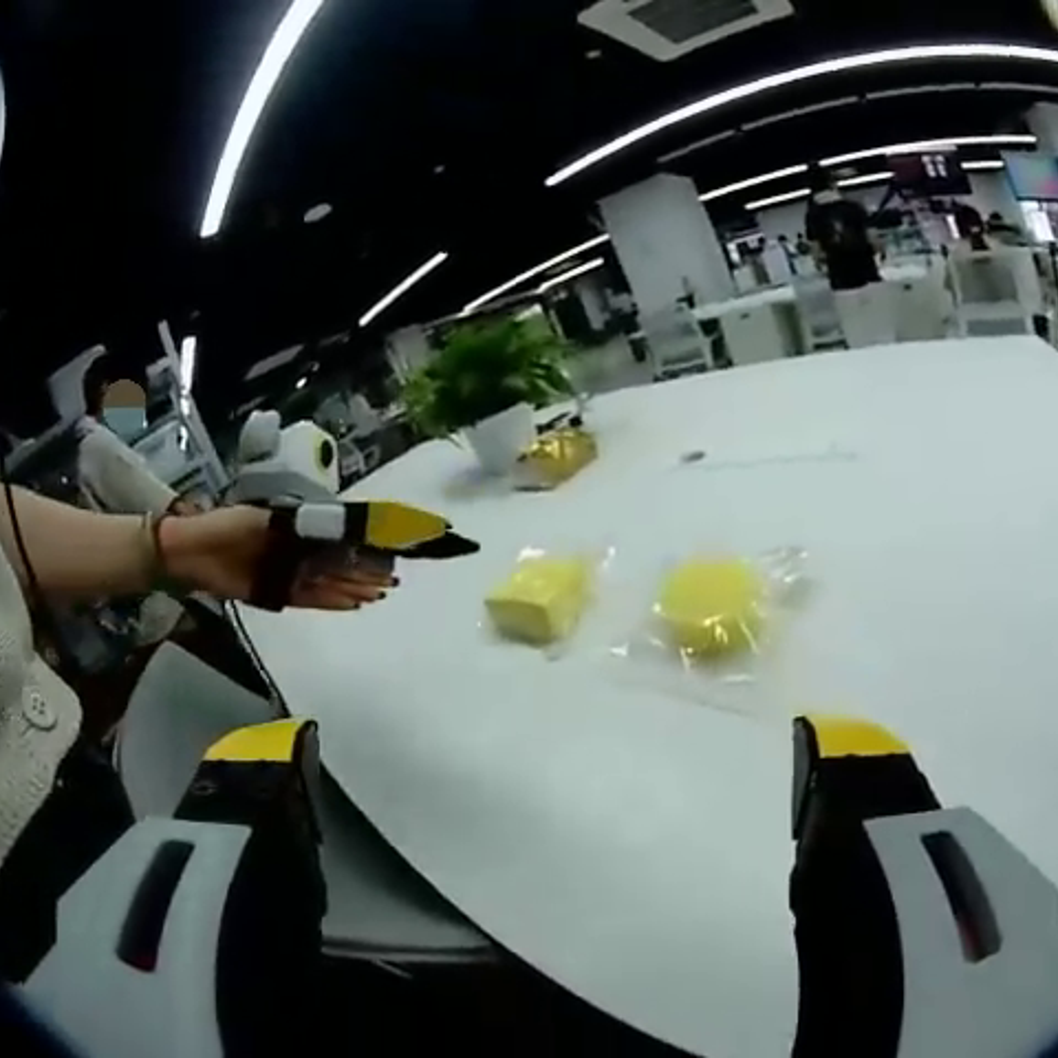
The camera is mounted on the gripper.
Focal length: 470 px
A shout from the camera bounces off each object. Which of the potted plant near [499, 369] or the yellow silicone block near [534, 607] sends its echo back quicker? the yellow silicone block
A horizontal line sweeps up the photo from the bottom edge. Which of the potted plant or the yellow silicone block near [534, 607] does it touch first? the yellow silicone block
